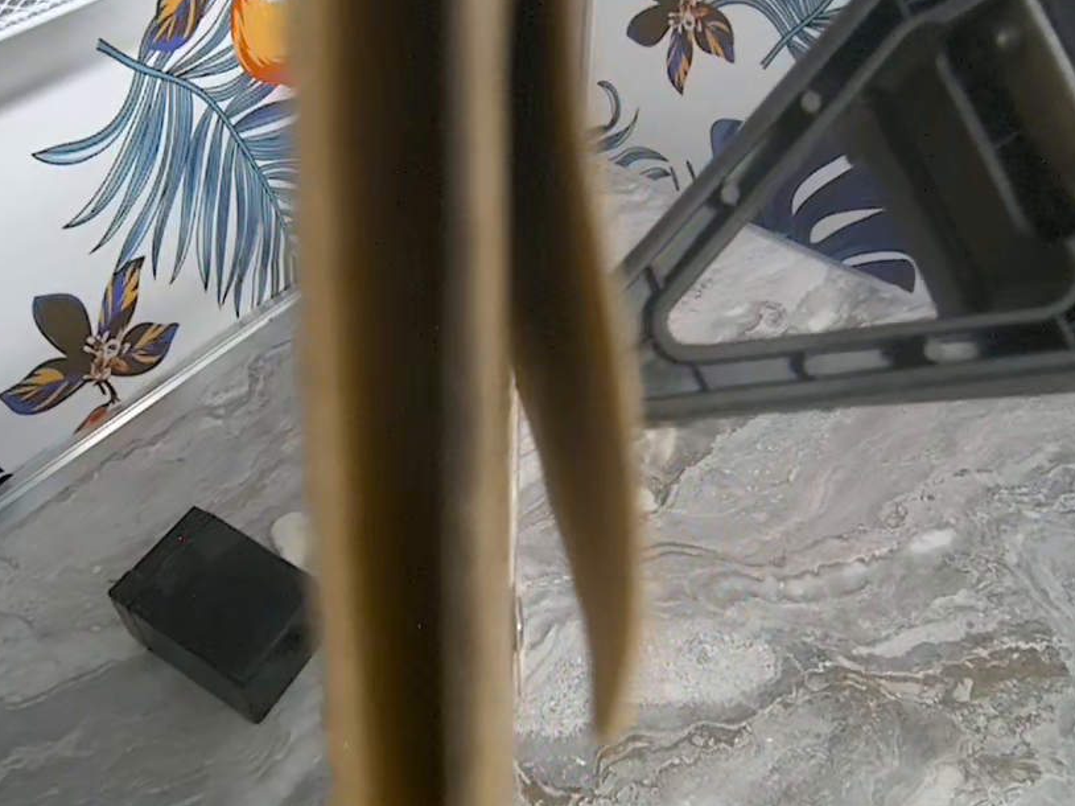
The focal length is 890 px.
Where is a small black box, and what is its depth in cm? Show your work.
Position in the image: (217, 611)
Opposite edges: (145, 555), (305, 666)
Apparent size = sqrt((305 - 145)**2 + (666 - 555)**2) = 195 px
Physical size ~ 11.0 cm
Depth = focal length * physical size / apparent size = 890 * 11.0 / 195 = 50.2 cm
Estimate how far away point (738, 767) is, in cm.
46.8
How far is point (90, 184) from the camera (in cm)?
54.8
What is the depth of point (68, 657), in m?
0.51
